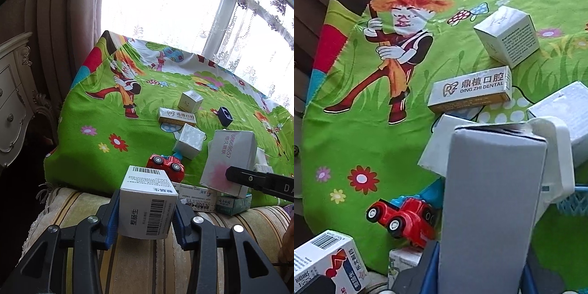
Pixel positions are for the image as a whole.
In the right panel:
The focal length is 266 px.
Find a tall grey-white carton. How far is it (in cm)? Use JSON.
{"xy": [493, 204], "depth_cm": 9.6}
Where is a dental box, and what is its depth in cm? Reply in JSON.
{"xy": [471, 89], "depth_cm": 22.5}
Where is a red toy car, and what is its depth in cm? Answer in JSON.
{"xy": [402, 218], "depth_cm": 18.1}
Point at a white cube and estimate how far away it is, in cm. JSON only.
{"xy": [508, 33], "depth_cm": 20.5}
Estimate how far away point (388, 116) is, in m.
0.286
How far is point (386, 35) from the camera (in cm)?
32.5
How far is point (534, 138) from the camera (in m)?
0.094
